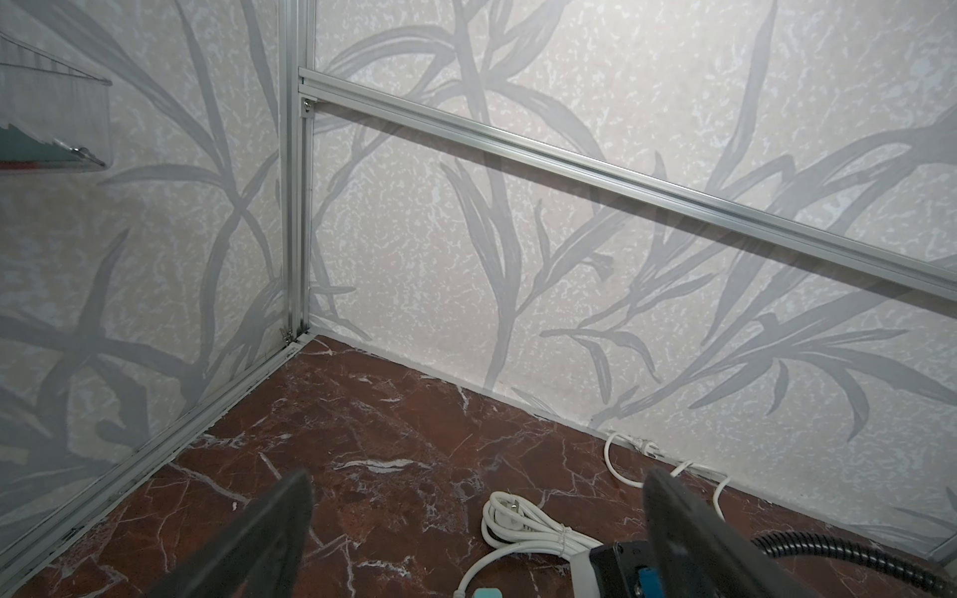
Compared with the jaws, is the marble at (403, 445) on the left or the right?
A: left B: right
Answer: A
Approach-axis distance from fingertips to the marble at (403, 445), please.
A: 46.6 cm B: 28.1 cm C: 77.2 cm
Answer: B
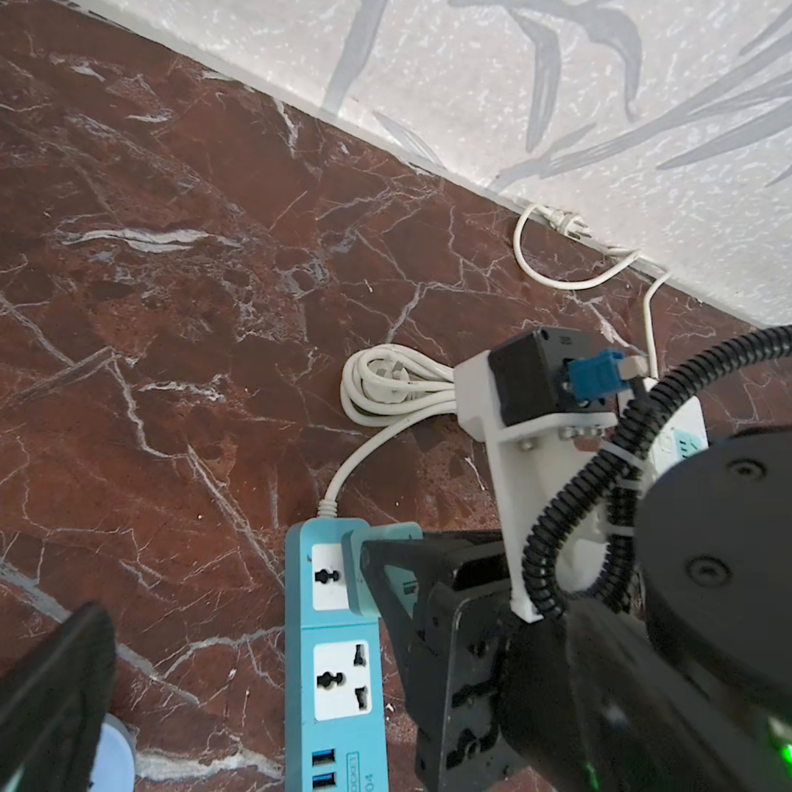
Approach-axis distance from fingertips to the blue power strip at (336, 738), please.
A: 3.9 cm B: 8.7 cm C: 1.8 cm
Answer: B
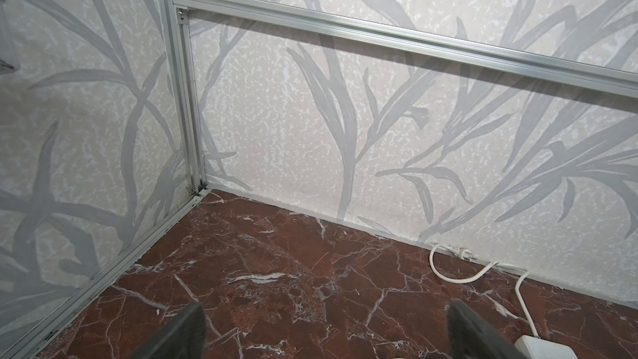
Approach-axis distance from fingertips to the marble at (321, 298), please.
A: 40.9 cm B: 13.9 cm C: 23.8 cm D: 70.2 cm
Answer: C
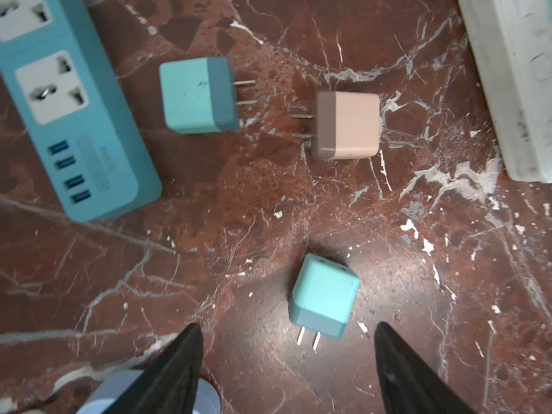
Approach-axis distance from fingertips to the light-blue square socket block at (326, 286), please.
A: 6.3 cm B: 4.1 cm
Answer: A
